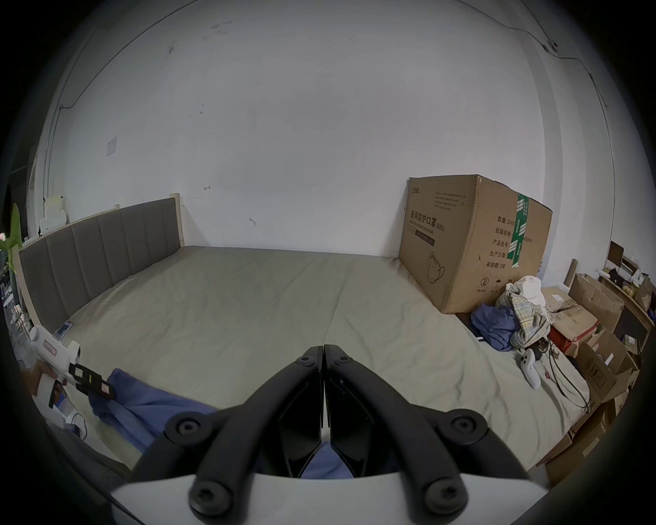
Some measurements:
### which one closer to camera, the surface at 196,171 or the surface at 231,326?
The surface at 231,326.

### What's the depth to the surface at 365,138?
94.8 cm.

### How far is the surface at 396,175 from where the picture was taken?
102.3 cm.

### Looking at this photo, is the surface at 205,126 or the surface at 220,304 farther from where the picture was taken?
The surface at 205,126.

